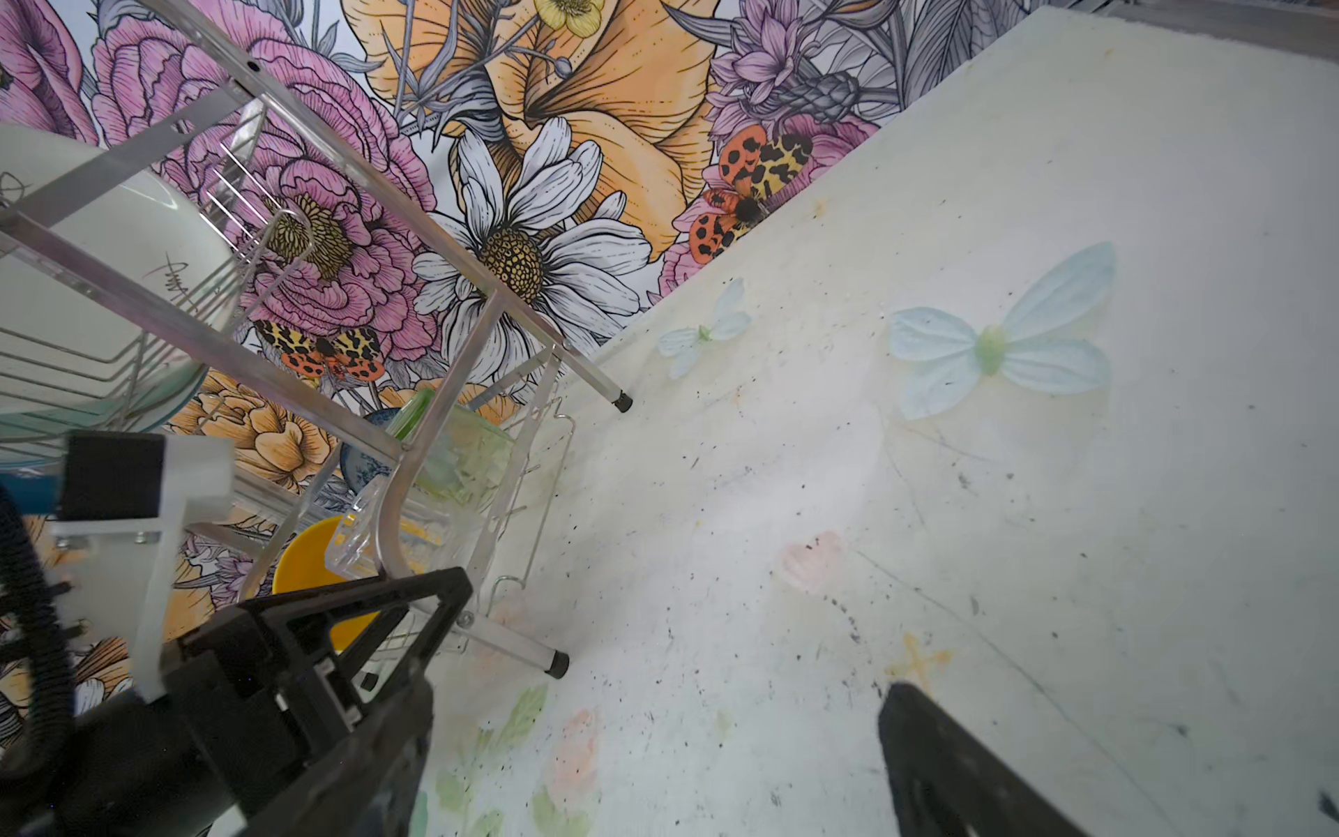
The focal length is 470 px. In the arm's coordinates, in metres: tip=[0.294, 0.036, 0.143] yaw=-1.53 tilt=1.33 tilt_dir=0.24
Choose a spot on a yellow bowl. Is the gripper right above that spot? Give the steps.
Yellow bowl: at (300, 573)
Where the gripper would land: (893, 816)
Offset right in the image ≈ -0.397 m
Offset up in the image ≈ 0.185 m
Image right, in the arm's axes = (cos(yaw), sin(yaw)) = (cos(-1.53), sin(-1.53)) = (0.041, -0.999)
Image up, in the arm's axes = (-sin(yaw), cos(yaw)) = (0.999, 0.041)
Move = offset right × image right + offset up × image up = -0.397 × (0.041, -0.999) + 0.185 × (0.999, 0.041) = (0.169, 0.404) m
Target = tip + move = (0.294, 0.036) + (0.169, 0.404) = (0.463, 0.440) m
Distance to move = √(0.169² + 0.404²) = 0.438 m
Lined up (within 0.02 m)? 0.438 ≥ 0.02, so no
